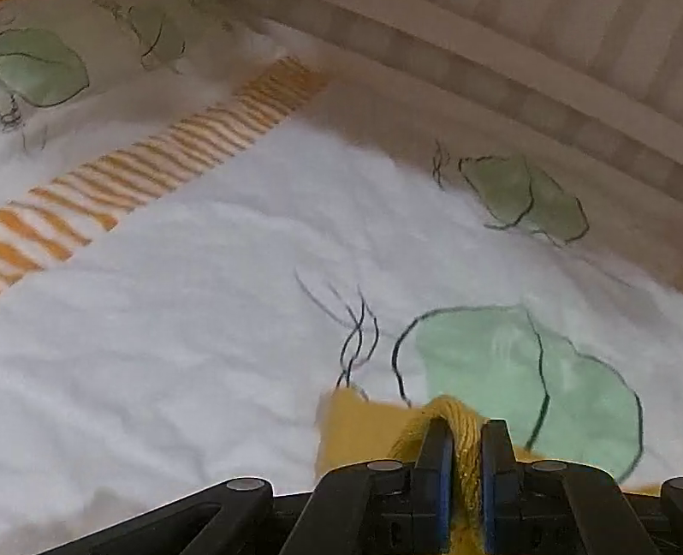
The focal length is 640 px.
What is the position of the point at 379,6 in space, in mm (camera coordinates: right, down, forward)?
(55, -503, 1118)

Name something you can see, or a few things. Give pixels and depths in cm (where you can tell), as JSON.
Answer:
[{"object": "mustard knit garment", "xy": [454, 416]}, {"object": "leaf-patterned bedsheet", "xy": [151, 335], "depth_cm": 43.1}]

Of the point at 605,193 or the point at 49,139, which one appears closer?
the point at 49,139

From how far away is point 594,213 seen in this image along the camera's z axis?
1.037m

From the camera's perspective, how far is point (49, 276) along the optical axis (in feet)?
1.438

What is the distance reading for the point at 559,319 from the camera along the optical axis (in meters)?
0.679

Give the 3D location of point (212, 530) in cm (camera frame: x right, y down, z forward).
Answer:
(-1.9, 3.5, 8.3)

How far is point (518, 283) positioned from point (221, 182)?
0.356 meters

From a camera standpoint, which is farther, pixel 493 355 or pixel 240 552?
pixel 493 355

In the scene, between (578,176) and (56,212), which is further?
(578,176)

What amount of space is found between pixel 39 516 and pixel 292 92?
82.5cm

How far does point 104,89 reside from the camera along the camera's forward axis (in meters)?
0.728

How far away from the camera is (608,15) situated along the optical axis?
107.8 cm

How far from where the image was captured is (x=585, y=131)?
116.5cm

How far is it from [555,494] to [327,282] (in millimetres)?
496

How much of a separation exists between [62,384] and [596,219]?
914mm

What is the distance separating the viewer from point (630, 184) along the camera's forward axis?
114.9 cm

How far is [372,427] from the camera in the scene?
42.4cm
